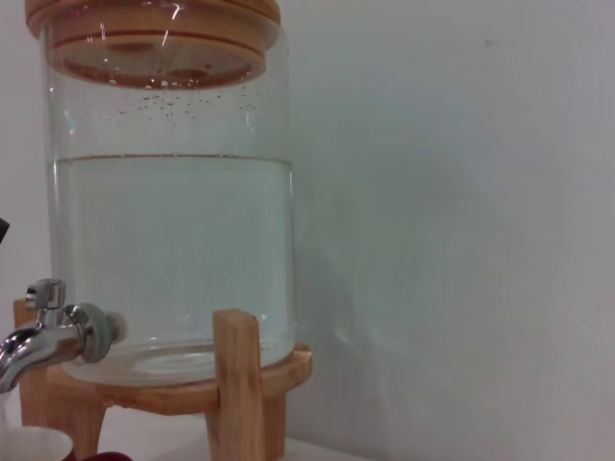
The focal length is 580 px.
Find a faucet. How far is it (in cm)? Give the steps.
Location: (64, 333)
Endpoints: (35, 284), (61, 361)
Size in the image = sqrt((61 - 35)^2 + (361 - 284)^2) = 81 px
Physical size: about 4.3 cm
Depth = focal length * physical size / size in the image = 580 * 4.3 / 81 = 30.8 cm
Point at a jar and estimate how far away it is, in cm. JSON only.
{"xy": [167, 151], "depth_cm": 31.4}
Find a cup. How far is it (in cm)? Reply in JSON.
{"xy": [22, 444], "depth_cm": 28.0}
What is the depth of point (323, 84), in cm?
46.8
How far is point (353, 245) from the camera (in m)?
0.467
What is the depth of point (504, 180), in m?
0.397
